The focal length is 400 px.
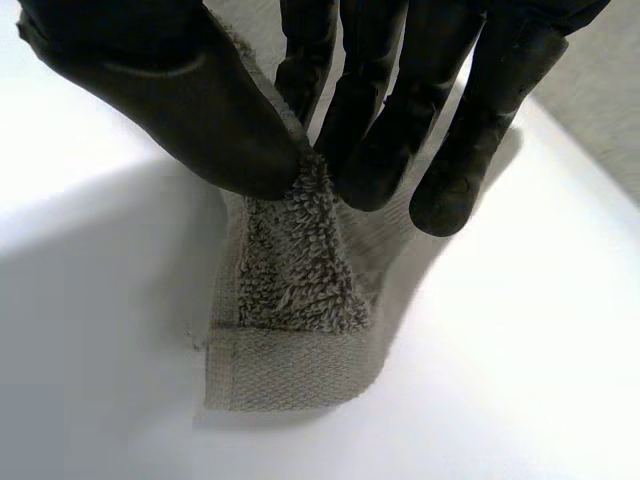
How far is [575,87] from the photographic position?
55.2 cm

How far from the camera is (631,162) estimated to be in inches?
21.50

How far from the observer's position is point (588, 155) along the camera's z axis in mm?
568

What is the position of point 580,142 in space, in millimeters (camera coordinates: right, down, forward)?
(387, -138, 572)

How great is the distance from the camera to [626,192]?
1.840ft

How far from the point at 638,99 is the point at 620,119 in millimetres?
29

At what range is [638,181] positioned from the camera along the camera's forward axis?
0.550 metres

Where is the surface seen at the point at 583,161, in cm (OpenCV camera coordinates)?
(36.6, -10.3, 53.4)

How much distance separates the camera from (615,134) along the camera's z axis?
0.545 m

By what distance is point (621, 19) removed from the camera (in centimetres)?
49.9

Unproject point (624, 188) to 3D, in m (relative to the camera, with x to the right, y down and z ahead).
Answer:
(0.443, -0.069, 0.561)

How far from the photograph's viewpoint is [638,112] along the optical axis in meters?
0.523

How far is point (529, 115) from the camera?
0.511 m
